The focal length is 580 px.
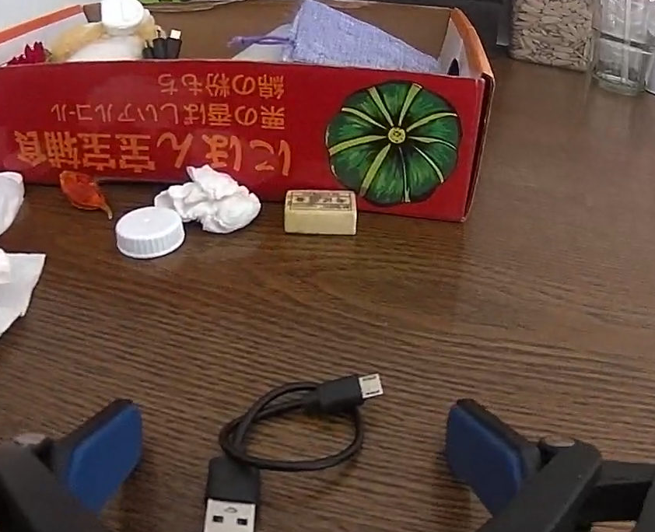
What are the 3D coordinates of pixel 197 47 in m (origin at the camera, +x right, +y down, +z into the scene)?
(-0.109, -0.187, 0.461)

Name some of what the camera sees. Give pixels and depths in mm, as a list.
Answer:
- box [201,136]: 261 mm

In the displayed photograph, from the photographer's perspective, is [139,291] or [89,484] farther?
[139,291]

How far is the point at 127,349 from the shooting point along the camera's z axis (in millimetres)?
190

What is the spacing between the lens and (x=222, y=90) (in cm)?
24.6

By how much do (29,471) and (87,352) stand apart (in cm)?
11.9

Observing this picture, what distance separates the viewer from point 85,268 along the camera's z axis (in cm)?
22.9

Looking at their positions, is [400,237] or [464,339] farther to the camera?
[400,237]

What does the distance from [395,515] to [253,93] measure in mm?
182

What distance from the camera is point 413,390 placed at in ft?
0.59

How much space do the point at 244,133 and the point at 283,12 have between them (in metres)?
0.23

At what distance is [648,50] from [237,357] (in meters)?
0.55

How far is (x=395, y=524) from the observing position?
13.8cm

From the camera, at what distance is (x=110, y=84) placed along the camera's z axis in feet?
0.82

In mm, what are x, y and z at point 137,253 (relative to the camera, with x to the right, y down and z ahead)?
(-80, -5, 235)

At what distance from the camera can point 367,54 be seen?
11.57 inches

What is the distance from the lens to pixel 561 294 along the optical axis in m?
0.23
